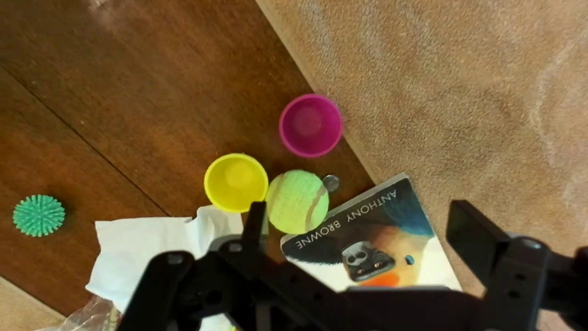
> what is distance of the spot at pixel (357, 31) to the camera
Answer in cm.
31.8 cm.
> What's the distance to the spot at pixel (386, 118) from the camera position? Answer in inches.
13.6 in.
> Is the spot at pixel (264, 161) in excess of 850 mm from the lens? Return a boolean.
False
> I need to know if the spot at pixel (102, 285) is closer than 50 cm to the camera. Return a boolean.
True
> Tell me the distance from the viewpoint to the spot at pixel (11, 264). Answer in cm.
35.1 cm.
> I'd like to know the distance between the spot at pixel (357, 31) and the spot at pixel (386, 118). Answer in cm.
9.0 cm.
